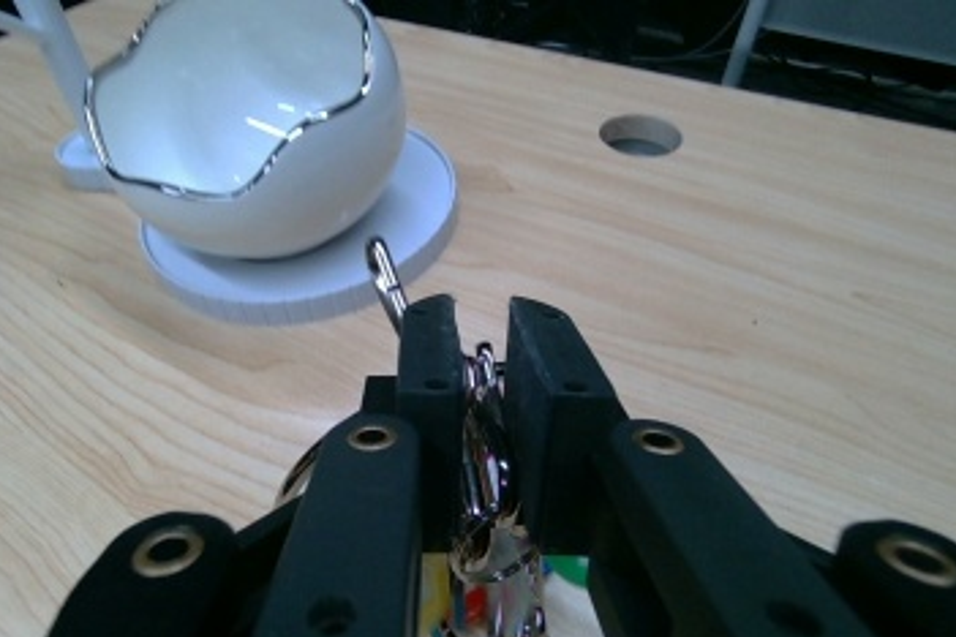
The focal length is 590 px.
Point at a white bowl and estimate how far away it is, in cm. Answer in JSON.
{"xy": [246, 102], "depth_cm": 31.2}
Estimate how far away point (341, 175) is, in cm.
23.6
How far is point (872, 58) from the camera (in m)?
1.651
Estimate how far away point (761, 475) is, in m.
0.212
